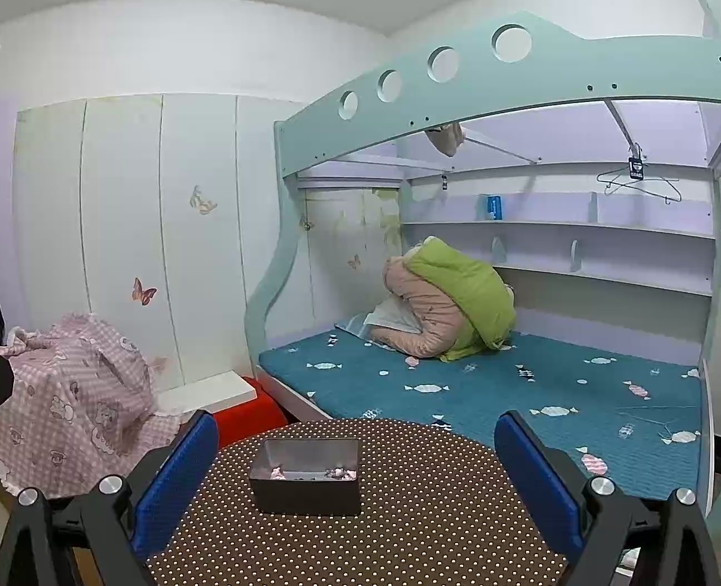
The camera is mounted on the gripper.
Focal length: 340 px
(1) Going by depth from the camera, is the surface at column 433, row 468 the nearer one relative to the surface at column 444, row 351?
A. No
B. Yes
Solution: B
(2) how far behind the surface at column 290, row 437, depth-wise, is the surface at column 300, row 298?
A. 1.3m
B. 0.8m
Solution: A
(3) Estimate the real-world distance between the surface at column 444, row 351 and the surface at column 529, row 467.
A. 0.7m
B. 1.5m
Solution: B
(4) What's the 3D distance the surface at column 433, row 468 to the surface at column 290, row 437?
A. 0.2m
B. 0.3m
Solution: B
(5) Estimate the distance from the camera to the surface at column 489, row 273.
A. 3.3m
B. 1.6m
C. 0.8m
Solution: B
(6) The surface at column 300, row 298 to the surface at column 551, row 371, how far?
A. 1.3m
B. 2.1m
C. 3.2m
D. 0.9m
Solution: A
(7) the depth at the surface at column 551, row 371?
A. 1.3m
B. 2.8m
Solution: A
